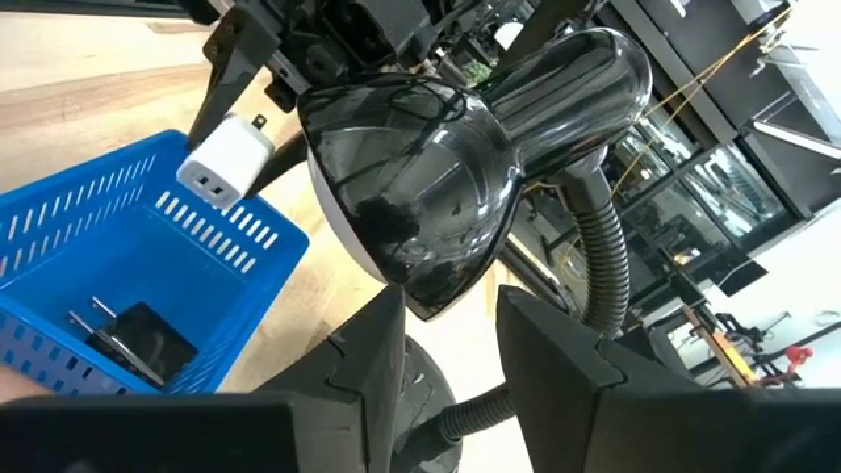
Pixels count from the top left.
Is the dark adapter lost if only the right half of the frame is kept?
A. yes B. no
A.
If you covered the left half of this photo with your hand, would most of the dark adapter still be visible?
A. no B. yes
A.
